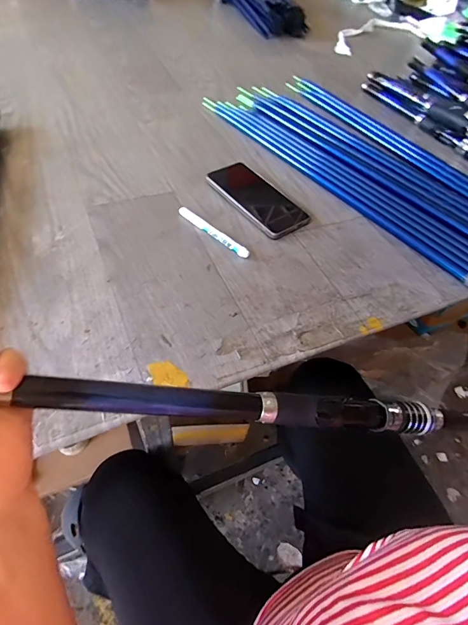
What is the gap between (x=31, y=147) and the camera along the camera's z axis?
22.97 inches

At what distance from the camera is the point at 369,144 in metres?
0.663

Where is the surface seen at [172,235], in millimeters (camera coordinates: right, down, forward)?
(-82, -102, 493)

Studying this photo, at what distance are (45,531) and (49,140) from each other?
587 millimetres

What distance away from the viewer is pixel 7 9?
37.46 inches

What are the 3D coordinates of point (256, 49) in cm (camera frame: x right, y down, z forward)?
(5.6, -65.0, 92.2)

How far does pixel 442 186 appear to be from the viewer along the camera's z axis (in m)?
0.613

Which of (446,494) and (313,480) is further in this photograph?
(446,494)

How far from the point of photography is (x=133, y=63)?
2.630 ft

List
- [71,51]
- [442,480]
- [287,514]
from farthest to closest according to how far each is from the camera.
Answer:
1. [442,480]
2. [287,514]
3. [71,51]

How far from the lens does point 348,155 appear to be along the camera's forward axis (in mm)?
636

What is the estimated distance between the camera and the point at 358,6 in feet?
4.348

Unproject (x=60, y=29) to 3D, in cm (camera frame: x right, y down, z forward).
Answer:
(-41.0, -66.8, 88.0)

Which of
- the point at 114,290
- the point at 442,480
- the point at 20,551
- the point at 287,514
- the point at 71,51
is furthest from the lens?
the point at 442,480

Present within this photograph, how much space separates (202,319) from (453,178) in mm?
513

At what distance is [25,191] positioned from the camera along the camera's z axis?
1.701 feet

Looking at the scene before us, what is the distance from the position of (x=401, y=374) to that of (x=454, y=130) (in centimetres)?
61.2

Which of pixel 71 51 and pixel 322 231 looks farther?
pixel 71 51

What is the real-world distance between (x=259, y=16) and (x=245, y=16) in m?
0.070

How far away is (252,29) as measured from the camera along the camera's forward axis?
3.363ft

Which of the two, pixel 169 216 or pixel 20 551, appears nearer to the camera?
pixel 20 551

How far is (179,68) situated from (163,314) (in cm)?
70.2

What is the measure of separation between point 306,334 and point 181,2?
4.128 feet
